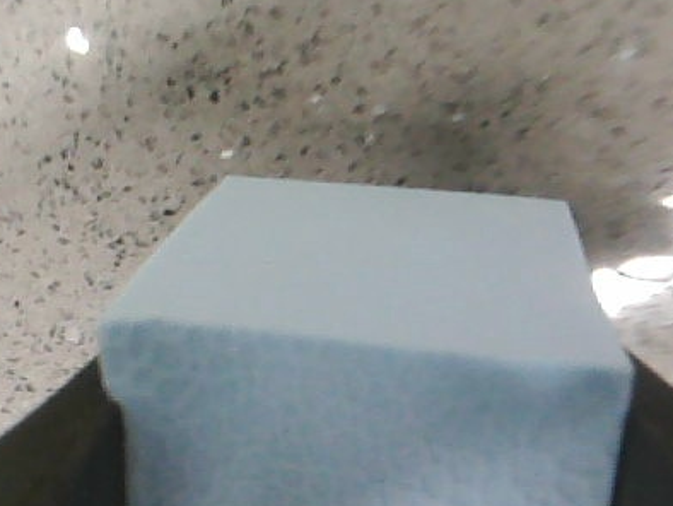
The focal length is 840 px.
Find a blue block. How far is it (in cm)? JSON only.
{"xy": [369, 382], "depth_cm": 9.0}
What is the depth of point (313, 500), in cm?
9.4
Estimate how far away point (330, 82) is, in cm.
18.7
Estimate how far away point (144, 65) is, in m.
0.19
